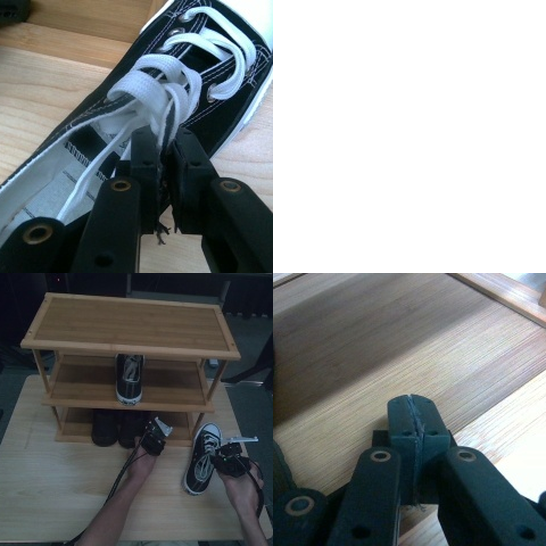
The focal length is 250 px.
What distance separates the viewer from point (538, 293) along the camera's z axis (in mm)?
156

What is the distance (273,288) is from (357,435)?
0.160 meters

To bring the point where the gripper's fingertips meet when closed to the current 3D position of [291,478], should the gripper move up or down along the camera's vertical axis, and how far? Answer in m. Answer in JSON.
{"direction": "down", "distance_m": 0.024}

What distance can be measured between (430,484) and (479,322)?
11.1 cm

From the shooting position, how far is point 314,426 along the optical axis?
121 millimetres

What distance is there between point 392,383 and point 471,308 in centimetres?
7.4

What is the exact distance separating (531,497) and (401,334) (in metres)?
0.110

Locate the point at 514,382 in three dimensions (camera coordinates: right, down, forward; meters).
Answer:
(0.052, -0.013, 0.128)

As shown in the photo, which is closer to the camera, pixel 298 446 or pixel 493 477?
pixel 493 477

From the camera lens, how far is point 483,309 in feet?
0.519

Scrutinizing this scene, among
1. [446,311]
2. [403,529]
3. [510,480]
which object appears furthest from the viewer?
[446,311]

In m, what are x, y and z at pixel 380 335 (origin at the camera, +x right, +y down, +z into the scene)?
(-0.018, -0.046, 0.154)

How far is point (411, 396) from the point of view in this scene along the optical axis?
0.095 m

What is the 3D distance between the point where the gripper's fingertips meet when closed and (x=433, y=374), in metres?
0.036

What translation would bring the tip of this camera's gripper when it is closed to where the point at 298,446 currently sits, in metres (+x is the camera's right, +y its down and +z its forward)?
(-0.052, 0.010, 0.002)

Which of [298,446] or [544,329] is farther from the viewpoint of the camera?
[544,329]

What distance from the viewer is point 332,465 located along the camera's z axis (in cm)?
11.0

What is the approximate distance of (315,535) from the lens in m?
0.047

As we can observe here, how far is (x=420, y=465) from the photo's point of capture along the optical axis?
0.078 meters

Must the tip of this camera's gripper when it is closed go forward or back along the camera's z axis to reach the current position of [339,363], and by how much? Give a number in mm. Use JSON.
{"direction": "forward", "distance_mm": 29}

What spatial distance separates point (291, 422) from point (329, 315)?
0.086 metres

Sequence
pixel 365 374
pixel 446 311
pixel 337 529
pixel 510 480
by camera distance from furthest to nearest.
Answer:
pixel 446 311, pixel 365 374, pixel 510 480, pixel 337 529

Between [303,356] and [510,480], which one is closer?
[510,480]

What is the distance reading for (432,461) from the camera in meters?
0.077

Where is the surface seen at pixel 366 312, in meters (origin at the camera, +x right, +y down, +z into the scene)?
(-0.029, -0.067, 0.167)

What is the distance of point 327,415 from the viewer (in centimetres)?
12.4
